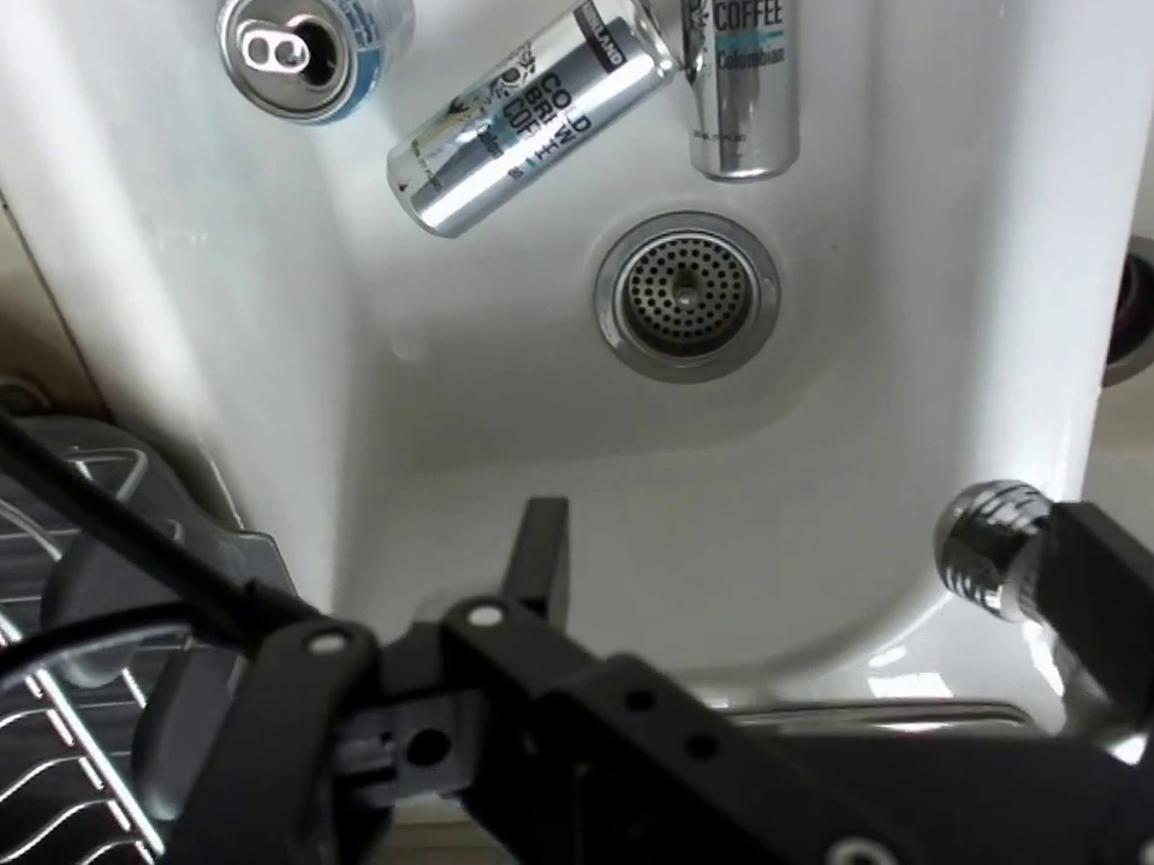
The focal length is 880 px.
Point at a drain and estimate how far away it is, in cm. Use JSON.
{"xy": [688, 290], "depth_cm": 54.9}
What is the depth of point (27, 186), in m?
0.309
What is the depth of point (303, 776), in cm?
8.6
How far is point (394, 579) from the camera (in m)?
0.521
